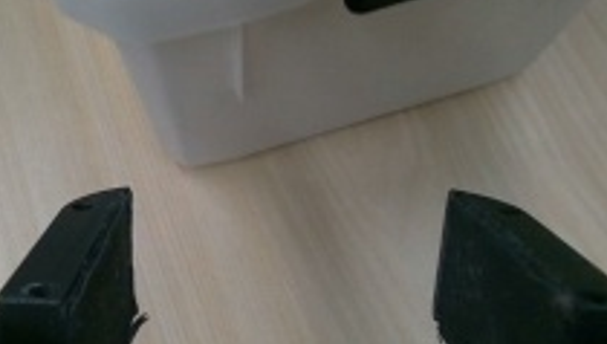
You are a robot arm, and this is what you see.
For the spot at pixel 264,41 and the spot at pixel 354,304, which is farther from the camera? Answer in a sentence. Comparing how far the spot at pixel 264,41 and the spot at pixel 354,304 are from the camera, the farther is the spot at pixel 354,304.
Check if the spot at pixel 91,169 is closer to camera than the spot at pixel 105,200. no
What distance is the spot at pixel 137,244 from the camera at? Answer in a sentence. The camera sees the spot at pixel 137,244 at a depth of 0.237 m.
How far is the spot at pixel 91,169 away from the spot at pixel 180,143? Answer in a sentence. A straight line from the spot at pixel 91,169 to the spot at pixel 180,143 would be 0.053 m long.
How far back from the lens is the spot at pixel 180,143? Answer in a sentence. Along the camera's viewing axis, the spot at pixel 180,143 is 0.215 m out.
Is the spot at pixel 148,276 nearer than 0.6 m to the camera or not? yes
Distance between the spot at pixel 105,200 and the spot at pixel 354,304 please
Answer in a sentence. Taking depth into account, the spot at pixel 105,200 and the spot at pixel 354,304 are 0.160 m apart.
